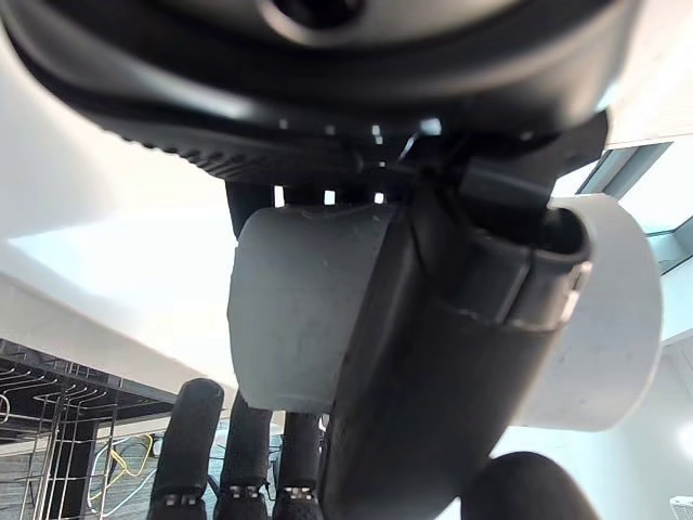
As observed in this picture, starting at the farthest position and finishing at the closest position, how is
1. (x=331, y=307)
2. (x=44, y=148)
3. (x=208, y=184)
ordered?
(x=208, y=184) > (x=44, y=148) > (x=331, y=307)

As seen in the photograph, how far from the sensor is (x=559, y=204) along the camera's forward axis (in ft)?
0.274

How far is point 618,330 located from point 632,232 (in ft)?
0.086

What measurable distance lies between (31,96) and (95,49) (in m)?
0.095

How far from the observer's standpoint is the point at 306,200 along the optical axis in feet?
0.311

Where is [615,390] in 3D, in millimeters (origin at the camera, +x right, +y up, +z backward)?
(60, -28, -77)

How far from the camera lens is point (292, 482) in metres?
0.121

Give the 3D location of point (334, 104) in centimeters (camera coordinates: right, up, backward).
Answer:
(-0.4, 2.4, -4.7)

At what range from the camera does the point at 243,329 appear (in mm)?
79

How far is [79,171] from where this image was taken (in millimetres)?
116

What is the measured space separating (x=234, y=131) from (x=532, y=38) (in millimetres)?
43

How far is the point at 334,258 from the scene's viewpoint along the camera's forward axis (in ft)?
0.252

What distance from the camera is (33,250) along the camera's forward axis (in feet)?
0.328

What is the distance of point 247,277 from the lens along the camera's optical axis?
0.257ft

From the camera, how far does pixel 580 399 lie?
0.257 ft

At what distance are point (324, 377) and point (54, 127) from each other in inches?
4.83

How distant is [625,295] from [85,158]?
174mm

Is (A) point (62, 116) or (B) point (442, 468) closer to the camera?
(B) point (442, 468)

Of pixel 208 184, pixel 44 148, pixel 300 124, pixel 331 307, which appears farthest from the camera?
pixel 208 184

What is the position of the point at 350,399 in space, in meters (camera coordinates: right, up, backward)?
(-0.002, -0.025, -0.066)

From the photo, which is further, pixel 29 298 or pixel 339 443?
pixel 29 298

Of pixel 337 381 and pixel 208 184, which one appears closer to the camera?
pixel 337 381

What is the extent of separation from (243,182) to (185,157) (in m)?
0.022
